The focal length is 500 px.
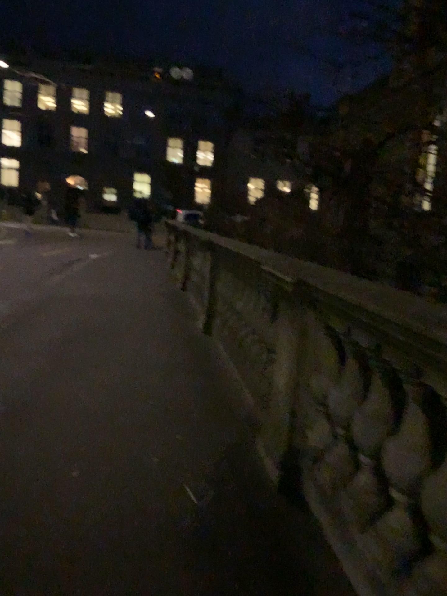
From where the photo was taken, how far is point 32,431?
2973 millimetres

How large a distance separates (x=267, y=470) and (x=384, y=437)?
3.10ft

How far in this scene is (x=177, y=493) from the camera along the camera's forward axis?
2.38 meters

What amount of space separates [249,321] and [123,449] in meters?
1.80

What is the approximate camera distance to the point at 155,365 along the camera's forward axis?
4.36 meters

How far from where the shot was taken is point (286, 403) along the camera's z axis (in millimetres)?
3021

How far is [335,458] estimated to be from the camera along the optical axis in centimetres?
226

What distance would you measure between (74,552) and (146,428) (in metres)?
1.16

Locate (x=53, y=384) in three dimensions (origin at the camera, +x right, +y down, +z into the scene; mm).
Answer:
(-1279, 701, 3779)

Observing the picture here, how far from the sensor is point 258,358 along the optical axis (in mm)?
3840

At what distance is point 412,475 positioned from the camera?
1644mm

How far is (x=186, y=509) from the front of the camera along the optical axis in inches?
88.7

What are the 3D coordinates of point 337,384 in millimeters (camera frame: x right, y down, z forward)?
(539, 435, 2342)

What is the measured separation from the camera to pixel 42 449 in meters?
2.75

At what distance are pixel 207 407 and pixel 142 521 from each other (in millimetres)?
1350

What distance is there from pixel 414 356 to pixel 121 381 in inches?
108

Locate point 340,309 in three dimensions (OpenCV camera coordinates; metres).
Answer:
(0.51, 0.08, 2.18)

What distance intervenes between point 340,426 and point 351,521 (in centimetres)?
42
